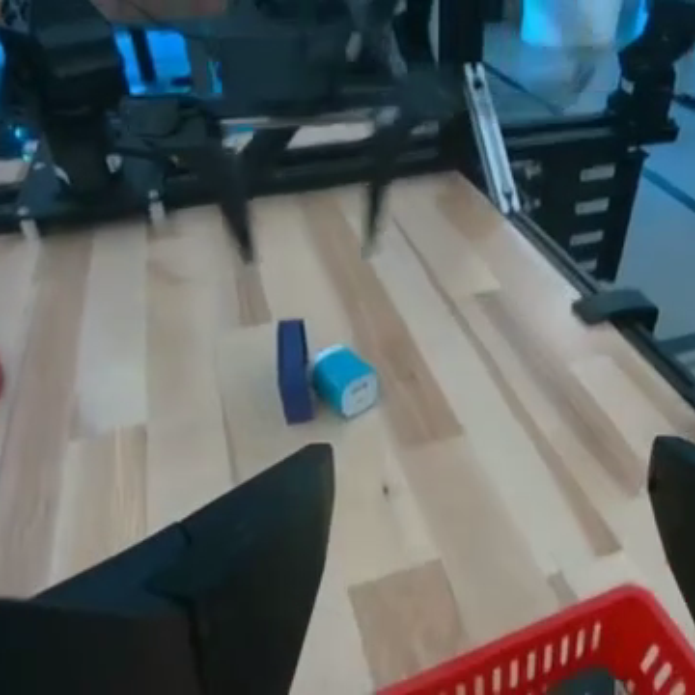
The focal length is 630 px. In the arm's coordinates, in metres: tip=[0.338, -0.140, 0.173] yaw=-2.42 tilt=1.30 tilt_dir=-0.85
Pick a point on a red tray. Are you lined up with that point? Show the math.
Red tray: pixel (616, 634)
Spot straight below the gripper: below the image
Offset right in the image ≈ 0.055 m
Offset up in the image ≈ 0.052 m
Image right, in the arm's axes = (cos(yaw), sin(yaw)) = (cos(-2.42), sin(-2.42)) = (-0.751, -0.661)
Image up, in the arm's axes = (-sin(yaw), cos(yaw)) = (0.661, -0.751)
Move = offset right × image right + offset up × image up = 0.055 × (-0.751, -0.661) + 0.052 × (0.661, -0.751) = (-0.007, -0.075) m
Target = tip + move = (0.338, -0.140) + (-0.007, -0.075) = (0.331, -0.215) m
Distance to move = √((-0.007)² + (-0.075)²) = 0.075 m
Lined up (within 0.02 m)? 0.075 ≥ 0.02, so no
